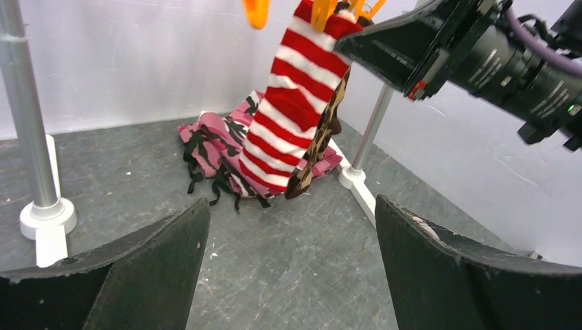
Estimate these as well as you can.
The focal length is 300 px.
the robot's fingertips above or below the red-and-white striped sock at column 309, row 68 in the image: below
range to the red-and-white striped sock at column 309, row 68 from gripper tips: 204 mm
